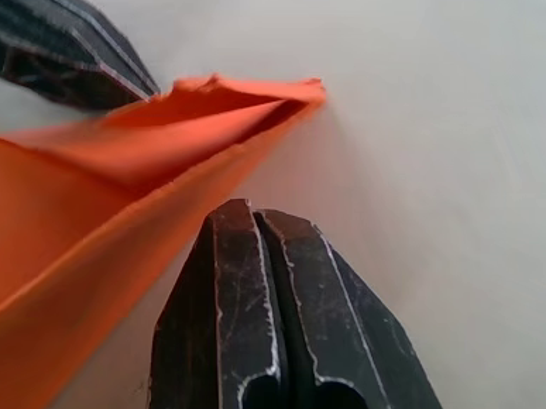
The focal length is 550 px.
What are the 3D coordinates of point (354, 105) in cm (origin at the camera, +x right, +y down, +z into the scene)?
(2.3, -2.8, 15.5)

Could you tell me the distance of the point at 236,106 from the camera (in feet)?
0.447

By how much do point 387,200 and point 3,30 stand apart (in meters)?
0.102

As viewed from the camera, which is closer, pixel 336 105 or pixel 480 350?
pixel 480 350

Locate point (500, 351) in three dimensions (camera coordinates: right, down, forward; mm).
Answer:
(43, 28, 113)

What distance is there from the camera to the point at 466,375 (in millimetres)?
110

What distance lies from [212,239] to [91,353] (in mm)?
45

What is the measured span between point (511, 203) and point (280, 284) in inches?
3.27

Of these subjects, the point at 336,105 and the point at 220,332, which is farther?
the point at 336,105

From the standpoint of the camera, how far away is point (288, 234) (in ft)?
0.264

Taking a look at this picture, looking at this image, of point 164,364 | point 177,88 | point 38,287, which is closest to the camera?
point 164,364

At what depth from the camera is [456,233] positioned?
0.423ft

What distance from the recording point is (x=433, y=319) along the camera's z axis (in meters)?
0.117

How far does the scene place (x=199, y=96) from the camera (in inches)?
5.30

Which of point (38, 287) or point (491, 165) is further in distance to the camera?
point (491, 165)

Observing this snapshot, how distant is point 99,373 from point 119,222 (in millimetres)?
29

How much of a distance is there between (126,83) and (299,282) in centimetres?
8.9

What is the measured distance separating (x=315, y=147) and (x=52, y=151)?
67 millimetres

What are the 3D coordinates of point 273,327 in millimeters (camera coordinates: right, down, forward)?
(0, 14, 64)

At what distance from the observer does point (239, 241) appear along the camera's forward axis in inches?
3.04

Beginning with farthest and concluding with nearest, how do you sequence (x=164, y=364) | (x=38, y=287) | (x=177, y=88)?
(x=177, y=88)
(x=38, y=287)
(x=164, y=364)

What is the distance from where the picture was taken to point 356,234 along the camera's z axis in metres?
0.129

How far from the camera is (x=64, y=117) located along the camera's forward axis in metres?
0.164
